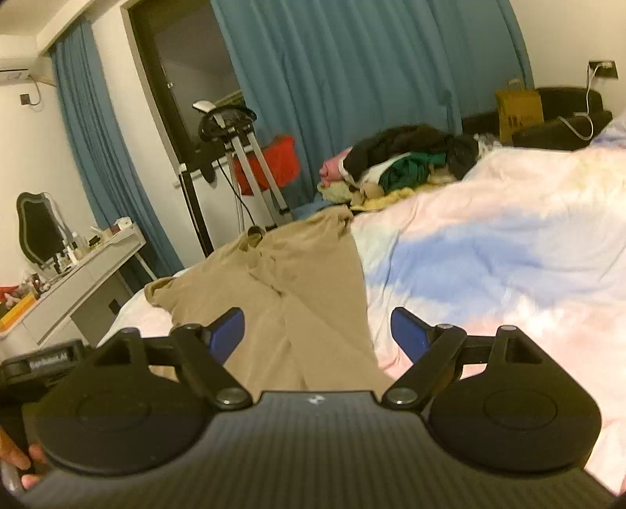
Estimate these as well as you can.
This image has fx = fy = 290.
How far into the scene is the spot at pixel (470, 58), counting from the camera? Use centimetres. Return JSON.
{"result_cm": 118.5}
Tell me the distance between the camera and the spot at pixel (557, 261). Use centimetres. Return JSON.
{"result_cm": 31.6}
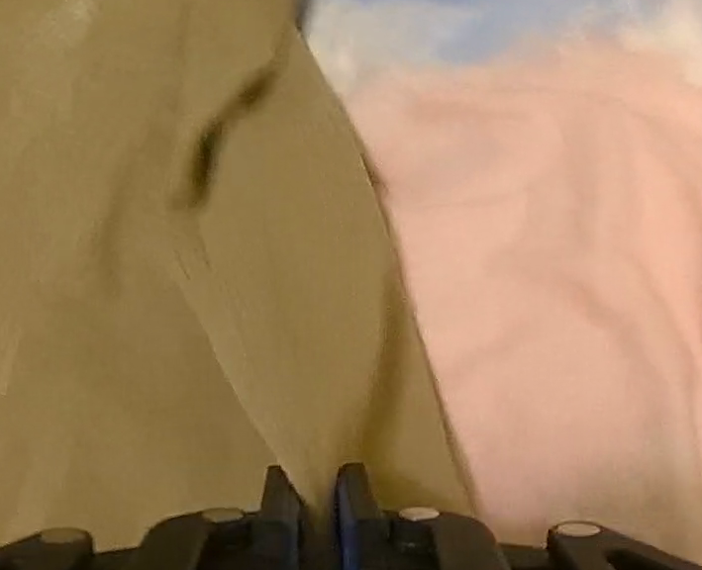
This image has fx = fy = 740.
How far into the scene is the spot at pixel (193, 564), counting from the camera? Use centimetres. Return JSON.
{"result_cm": 8.3}
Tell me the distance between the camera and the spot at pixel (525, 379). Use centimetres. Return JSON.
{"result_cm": 22.0}
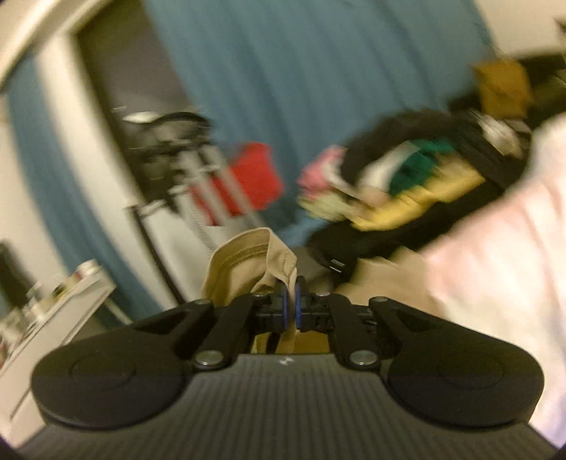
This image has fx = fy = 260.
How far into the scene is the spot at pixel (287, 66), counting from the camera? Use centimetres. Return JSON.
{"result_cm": 99.7}
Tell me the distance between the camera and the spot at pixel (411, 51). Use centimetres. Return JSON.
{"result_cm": 90.6}
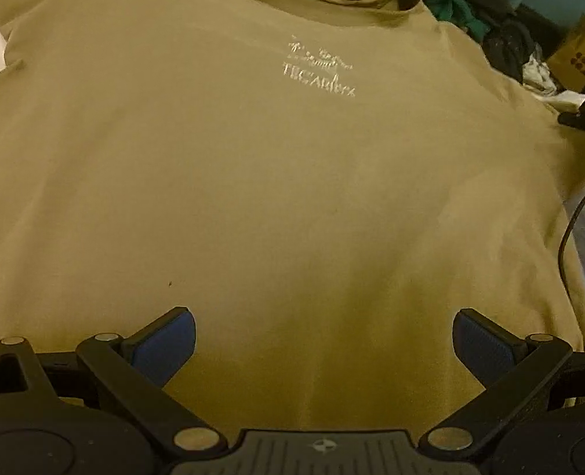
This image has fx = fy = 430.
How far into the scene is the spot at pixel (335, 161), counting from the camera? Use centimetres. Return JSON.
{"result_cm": 27.3}
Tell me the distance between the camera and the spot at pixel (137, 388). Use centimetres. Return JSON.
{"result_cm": 7.8}
